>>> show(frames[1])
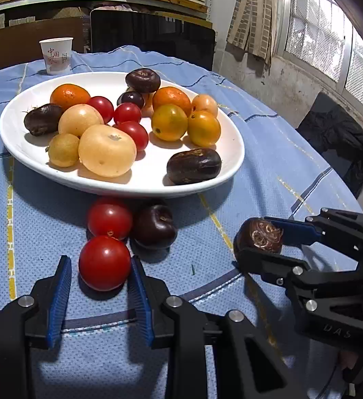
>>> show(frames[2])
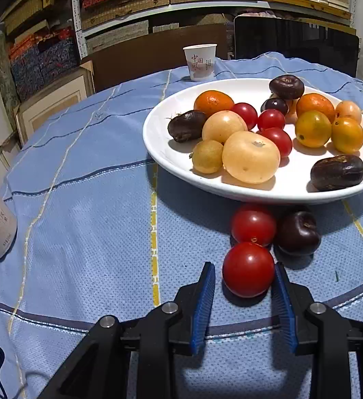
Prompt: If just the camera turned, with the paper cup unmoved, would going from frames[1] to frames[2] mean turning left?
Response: yes

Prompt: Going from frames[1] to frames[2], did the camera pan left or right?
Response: left

